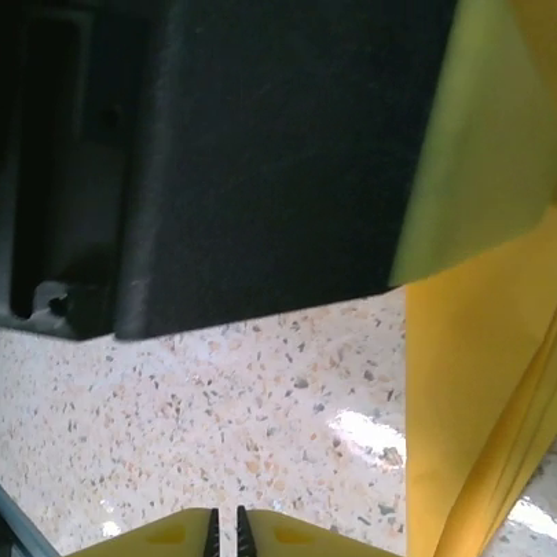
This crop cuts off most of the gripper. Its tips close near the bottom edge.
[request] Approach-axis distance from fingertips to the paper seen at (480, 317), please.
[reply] Roughly 31mm.
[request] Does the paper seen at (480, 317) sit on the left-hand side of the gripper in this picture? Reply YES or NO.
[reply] NO.
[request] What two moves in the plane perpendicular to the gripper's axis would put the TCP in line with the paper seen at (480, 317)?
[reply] Right 51mm, up 27mm.
